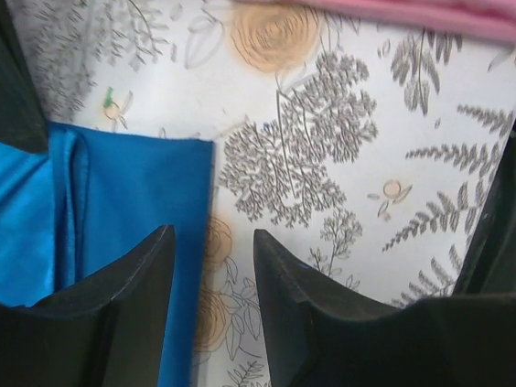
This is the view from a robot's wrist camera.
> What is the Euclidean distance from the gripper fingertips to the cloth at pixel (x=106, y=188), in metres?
0.07 m
